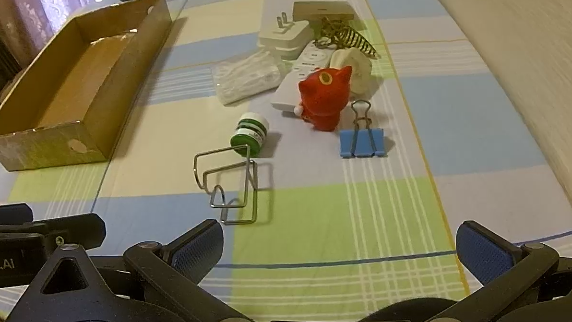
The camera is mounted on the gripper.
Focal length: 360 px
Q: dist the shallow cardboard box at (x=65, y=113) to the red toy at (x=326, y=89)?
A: about 414 millimeters
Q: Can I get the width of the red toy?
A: about 43 millimeters
